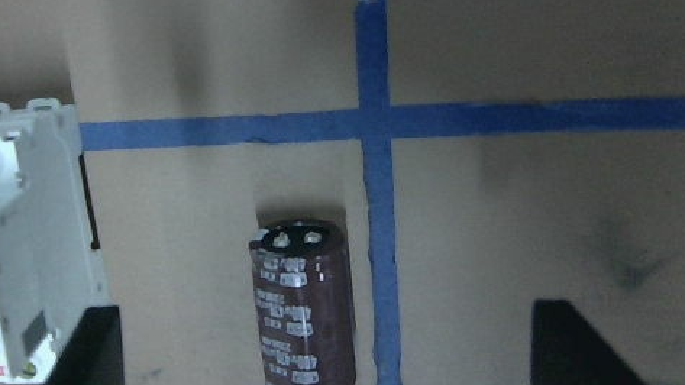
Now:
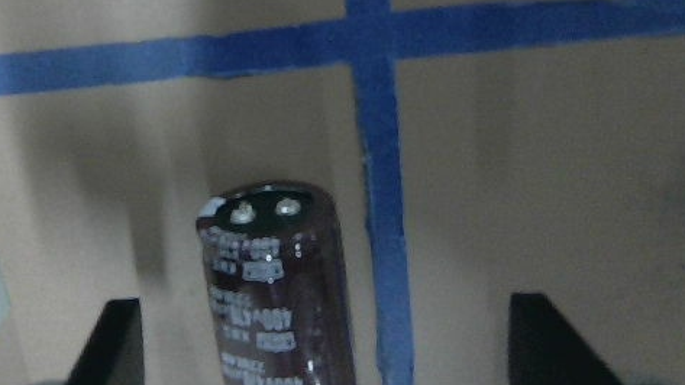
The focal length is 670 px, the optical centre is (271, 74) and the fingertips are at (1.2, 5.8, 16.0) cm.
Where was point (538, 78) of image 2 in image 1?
[493, 156]
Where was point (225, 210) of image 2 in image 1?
[269, 237]
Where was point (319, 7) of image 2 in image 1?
[340, 100]
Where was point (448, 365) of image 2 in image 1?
[426, 362]
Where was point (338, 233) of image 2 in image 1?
[347, 258]
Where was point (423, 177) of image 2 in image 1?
[410, 221]
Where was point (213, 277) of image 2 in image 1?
[259, 282]
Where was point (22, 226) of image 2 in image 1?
[124, 241]
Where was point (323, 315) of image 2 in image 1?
[333, 314]
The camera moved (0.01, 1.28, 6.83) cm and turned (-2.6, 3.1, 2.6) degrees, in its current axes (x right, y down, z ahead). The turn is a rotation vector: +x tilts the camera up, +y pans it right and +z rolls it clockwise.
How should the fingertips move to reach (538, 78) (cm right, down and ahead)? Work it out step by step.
In image 1: (493, 156)
Lens distortion: small
Corrected for the turn = (493, 156) rotated by (2.6, -3.1, -2.6) degrees = (455, 115)
Parallax in x = 455 - 538 = -83 px
Pixels from centre = 455 - 271 = 184 px
Depth = (focal length · move right - pixels from centre · move ahead) / parallax = (670 · 0.01 - 184 · 6.83) / (-83) = (6.7 - 1256.72) / (-83) = -1250.02 / (-83) = 15.1 cm
Right of the camera = (x - centre x) · depth / focal length = (538 - 271) · 15.1 / 670 = 6.0 cm
Down from the camera = (y - centre y) · depth / focal length = (78 - 74) · 15.1 / 670 = 0.1 cm
From the fingertips = (right, down, depth) - fingertips = (6.0, 0.1, 15.1) - (1.2, 5.8, 16.0) = (4.8, -5.7, -0.9) cm
Would the fingertips close on that exact spot? no
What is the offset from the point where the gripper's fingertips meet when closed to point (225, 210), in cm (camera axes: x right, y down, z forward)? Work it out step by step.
In image 1: (269, 237)
Lens distortion: small
Corrected for the turn = (269, 237) rotated by (2.6, -3.1, -2.6) degrees = (240, 206)
Parallax in x = 240 - 225 = 15 px
Pixels from centre = 240 - 271 = -31 px
Depth = (focal length · move right - pixels from centre · move ahead) / parallax = (670 · 0.01 - (-31) · 6.83) / 15 = (6.7 - (-211.73)) / 15 = 218.43 / 15 = 14.6 cm
Right of the camera = (x - centre x) · depth / focal length = (225 - 271) · 14.6 / 670 = -1.0 cm
Down from the camera = (y - centre y) · depth / focal length = (210 - 74) · 14.6 / 670 = 3.0 cm
From the fingertips = (right, down, depth) - fingertips = (-1.0, 3.0, 14.6) - (1.2, 5.8, 16.0) = (-2.2, -2.8, -1.4) cm
Would the fingertips close on that exact spot? no
